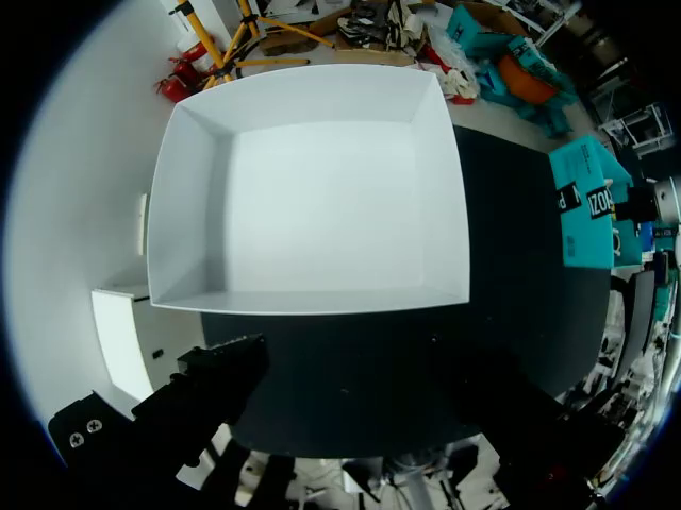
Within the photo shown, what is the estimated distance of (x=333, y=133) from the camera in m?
0.338

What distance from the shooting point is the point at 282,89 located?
0.785 ft

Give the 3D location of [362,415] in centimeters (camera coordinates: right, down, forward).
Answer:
(2.9, 29.0, 34.7)

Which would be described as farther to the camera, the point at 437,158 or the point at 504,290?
the point at 504,290

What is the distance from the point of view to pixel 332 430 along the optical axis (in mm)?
348

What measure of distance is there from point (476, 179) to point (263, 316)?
1.459ft

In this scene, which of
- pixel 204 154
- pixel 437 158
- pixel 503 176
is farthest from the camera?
pixel 503 176

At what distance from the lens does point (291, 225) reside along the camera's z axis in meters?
0.341

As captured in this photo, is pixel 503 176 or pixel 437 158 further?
pixel 503 176

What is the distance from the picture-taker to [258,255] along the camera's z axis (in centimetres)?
34.1

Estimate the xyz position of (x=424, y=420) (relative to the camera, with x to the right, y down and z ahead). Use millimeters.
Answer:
(156, 321, 349)

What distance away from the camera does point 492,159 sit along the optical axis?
34.4 centimetres

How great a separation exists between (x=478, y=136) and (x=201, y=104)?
0.499 metres

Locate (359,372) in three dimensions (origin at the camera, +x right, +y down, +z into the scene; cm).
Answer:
(2.1, 18.8, 34.6)

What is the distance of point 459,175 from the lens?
205 mm

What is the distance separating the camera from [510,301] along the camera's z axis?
34.8 centimetres

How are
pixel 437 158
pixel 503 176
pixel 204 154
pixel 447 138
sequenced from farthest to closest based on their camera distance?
pixel 503 176, pixel 204 154, pixel 437 158, pixel 447 138

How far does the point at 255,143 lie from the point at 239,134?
0.047 metres

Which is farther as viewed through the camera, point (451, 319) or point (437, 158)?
point (451, 319)

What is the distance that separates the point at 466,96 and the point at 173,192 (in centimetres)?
156.4

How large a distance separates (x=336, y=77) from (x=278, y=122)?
15.0 centimetres

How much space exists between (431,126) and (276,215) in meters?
0.268

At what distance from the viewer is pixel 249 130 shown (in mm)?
334
